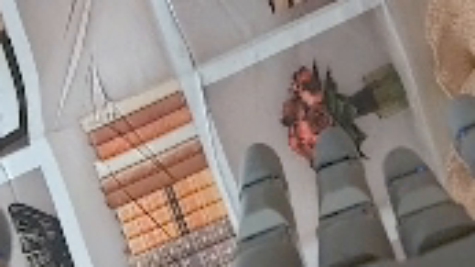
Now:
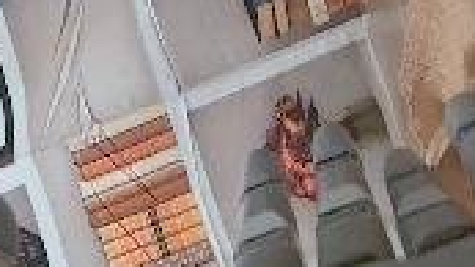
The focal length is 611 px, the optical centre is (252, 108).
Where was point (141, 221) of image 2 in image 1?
[159, 199]
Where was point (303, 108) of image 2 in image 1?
[320, 79]
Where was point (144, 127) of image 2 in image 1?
[157, 105]
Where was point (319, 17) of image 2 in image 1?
out of view
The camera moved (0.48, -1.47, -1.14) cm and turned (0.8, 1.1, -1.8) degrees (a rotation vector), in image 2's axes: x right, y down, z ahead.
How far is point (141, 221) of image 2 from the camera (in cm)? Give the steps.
Same point in image 1: (159, 199)
Lens distortion: small, but non-square pixels can throw off triangulation
Depth ≈ 59.0 cm
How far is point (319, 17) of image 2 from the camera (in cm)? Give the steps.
Same point in image 1: out of view, so can't triangulate
Depth ≈ 58.3 cm
